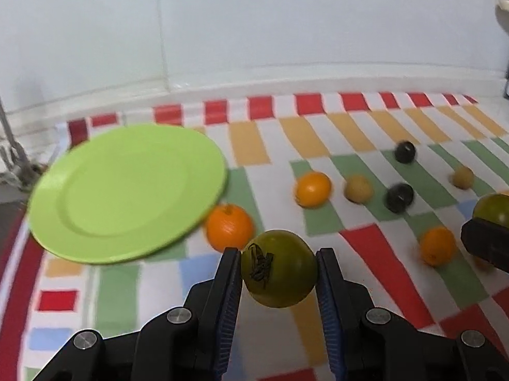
If the green tomato-like fruit at 277,262 were turned to face away from the green tomato at 498,208, which way would it face in the image, left or right?
a. right
b. left
=> b. left
Suppose the green tomato at 498,208 and the green tomato-like fruit at 277,262 swapped spots. In the image, which side of the green tomato-like fruit at 277,262 would the green tomato at 498,208 then be on: left or right?
a. left
b. right
=> a. left
